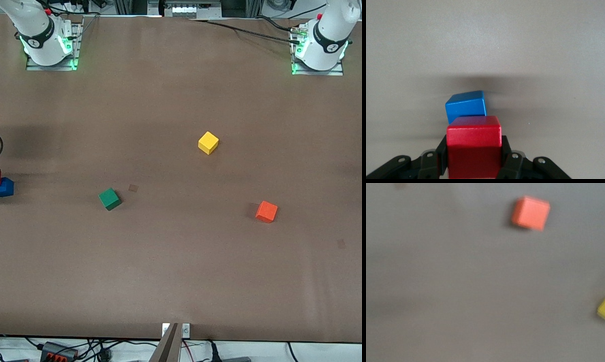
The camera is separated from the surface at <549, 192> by 54.8 cm.
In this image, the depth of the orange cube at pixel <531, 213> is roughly 50.3 cm.
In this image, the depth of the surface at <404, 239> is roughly 52.0 cm.
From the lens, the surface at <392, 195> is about 49.6 cm away.
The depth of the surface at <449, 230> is 53.2 cm.
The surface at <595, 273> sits 61.0 cm from the camera.
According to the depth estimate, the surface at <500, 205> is 53.7 cm from the camera.
